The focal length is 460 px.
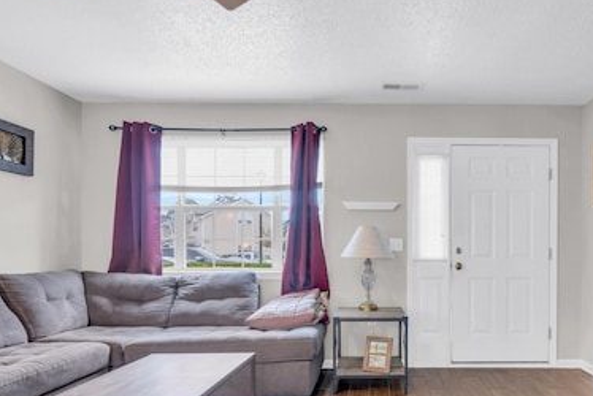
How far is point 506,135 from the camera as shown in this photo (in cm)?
397

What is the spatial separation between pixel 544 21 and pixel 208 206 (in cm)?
316

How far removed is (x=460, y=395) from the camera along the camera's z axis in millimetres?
3106

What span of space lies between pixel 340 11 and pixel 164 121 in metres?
2.36

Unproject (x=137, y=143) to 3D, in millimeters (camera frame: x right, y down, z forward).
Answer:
(-1353, -458, 4403)

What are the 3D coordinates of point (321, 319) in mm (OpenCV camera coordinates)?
(205, 961, 3545)

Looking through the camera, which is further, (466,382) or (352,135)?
(352,135)

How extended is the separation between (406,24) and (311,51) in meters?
0.72

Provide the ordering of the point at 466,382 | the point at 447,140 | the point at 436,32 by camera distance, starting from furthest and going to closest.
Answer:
the point at 447,140
the point at 466,382
the point at 436,32

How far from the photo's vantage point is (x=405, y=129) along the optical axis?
4129 millimetres

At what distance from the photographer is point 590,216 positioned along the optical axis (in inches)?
141

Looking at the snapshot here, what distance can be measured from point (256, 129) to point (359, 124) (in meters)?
0.93

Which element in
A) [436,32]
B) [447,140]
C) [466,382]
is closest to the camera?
[436,32]

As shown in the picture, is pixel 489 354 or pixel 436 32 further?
pixel 489 354

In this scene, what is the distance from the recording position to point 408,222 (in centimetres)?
402

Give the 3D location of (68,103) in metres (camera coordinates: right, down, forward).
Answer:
(-1.92, -0.79, 4.49)

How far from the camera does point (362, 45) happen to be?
3023mm

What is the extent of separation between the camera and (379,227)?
407 centimetres

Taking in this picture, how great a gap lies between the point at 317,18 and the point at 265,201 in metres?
2.01

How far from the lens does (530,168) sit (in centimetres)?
390

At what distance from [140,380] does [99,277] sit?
6.73 feet

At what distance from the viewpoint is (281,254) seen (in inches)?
169
